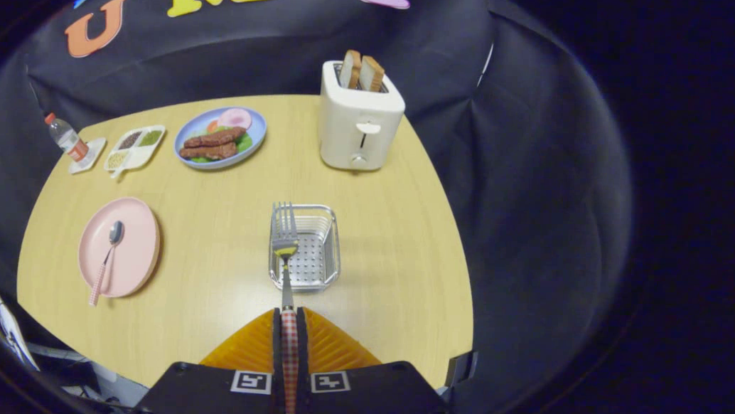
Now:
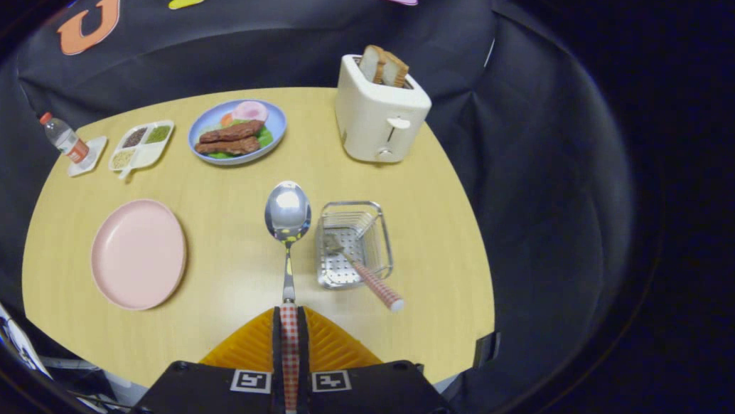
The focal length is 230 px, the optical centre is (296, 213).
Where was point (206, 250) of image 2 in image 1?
[178, 247]
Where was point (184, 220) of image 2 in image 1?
[162, 219]
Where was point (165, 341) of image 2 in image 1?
[134, 328]
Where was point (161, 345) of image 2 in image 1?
[130, 331]
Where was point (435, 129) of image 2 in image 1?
[424, 137]
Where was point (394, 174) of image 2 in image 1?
[370, 182]
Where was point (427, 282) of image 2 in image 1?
[394, 293]
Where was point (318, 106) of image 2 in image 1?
[301, 113]
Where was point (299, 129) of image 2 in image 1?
[280, 136]
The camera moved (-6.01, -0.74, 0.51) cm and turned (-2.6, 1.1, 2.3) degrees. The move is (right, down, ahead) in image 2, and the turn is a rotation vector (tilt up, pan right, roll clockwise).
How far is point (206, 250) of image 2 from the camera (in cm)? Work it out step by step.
In image 1: (178, 247)
Lens distortion: too large to triangulate
Depth ≈ 33.3 cm
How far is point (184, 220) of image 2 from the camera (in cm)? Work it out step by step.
In image 1: (162, 219)
Lens distortion: too large to triangulate
Depth ≈ 36.0 cm
